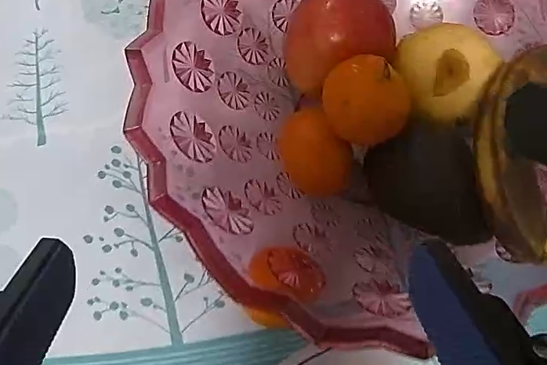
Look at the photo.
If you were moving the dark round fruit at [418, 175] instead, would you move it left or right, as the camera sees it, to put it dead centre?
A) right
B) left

B

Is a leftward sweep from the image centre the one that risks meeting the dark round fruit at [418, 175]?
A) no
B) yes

A

